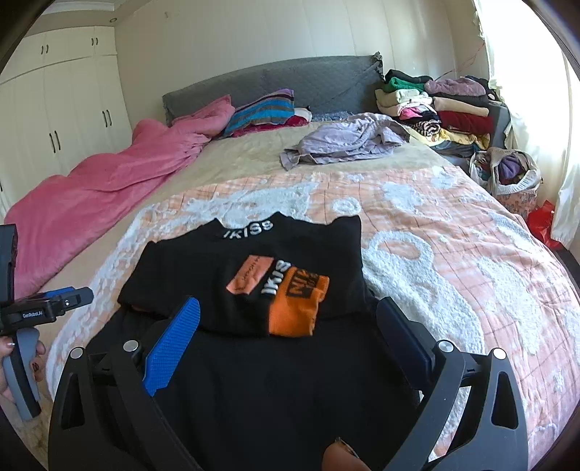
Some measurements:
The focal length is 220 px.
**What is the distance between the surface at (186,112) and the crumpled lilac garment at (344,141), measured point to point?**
approximately 189.5 centimeters

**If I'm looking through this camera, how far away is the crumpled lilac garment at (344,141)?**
approximately 73.4 centimeters

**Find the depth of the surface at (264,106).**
approximately 150.6 centimeters

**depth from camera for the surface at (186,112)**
approximately 183.0 centimeters

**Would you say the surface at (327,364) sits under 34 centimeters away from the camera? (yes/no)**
yes

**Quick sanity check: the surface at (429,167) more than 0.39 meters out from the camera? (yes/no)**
yes

